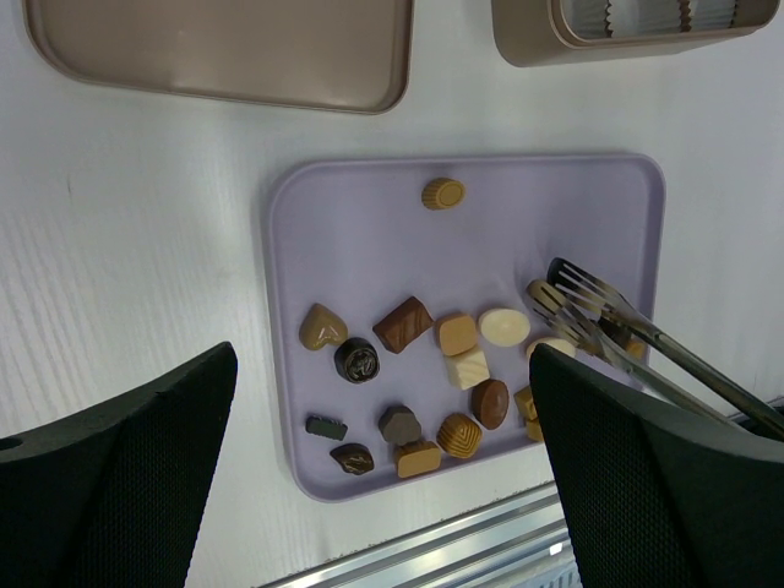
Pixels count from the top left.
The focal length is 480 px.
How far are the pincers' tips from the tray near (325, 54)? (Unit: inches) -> 7.7
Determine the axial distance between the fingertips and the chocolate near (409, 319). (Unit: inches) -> 4.1
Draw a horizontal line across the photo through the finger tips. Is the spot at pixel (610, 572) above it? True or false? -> False
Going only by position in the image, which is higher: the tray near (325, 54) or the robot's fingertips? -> The tray near (325, 54)
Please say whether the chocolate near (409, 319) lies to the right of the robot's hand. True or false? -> True
